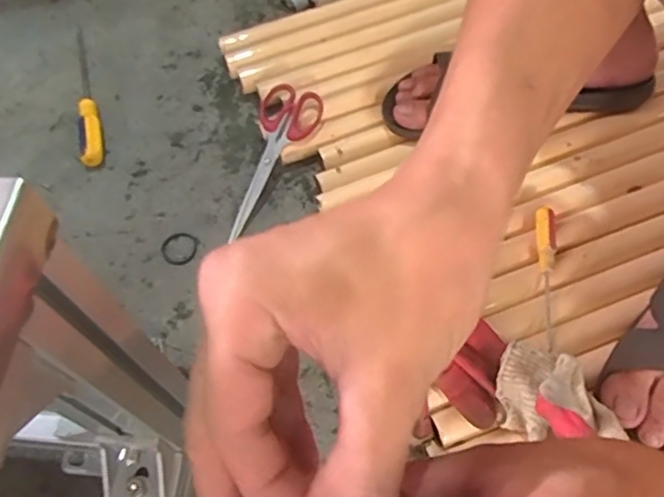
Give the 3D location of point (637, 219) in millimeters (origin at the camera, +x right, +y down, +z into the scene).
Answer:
(268, -25, 523)

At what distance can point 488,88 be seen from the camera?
20.5 centimetres

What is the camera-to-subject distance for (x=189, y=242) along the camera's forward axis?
1.925ft

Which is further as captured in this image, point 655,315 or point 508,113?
point 655,315

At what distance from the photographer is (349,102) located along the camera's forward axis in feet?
2.073

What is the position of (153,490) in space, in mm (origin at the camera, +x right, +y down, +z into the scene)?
(-101, 137, 336)

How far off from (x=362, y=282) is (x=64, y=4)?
0.771 meters

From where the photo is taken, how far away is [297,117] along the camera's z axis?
60.8cm

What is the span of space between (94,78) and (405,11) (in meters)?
0.371

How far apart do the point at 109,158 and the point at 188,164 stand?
0.281 ft

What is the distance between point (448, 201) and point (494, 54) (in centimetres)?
6.9

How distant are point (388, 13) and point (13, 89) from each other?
1.459 ft

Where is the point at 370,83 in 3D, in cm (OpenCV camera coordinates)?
(4.1, -17.7, 64.4)

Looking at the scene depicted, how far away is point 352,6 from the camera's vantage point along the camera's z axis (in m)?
0.708

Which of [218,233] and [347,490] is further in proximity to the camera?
[218,233]

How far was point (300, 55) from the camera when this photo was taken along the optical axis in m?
0.672

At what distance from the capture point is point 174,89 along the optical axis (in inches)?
26.97

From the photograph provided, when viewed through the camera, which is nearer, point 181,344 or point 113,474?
point 113,474

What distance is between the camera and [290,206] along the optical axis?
1.989 feet

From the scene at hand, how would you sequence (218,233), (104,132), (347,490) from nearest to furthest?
(347,490), (218,233), (104,132)

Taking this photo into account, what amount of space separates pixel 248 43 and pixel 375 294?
0.575 meters

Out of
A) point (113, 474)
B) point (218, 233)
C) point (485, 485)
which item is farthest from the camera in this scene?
point (218, 233)

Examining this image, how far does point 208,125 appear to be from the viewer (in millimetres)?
658
